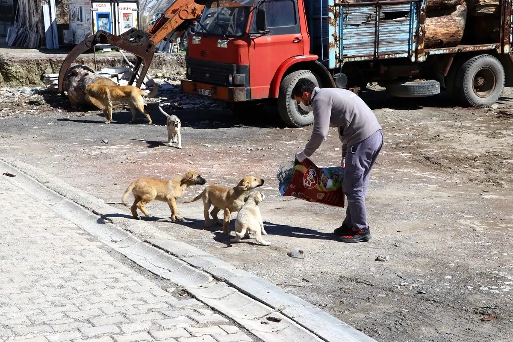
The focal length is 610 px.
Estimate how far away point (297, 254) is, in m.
5.570
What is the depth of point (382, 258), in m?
5.541
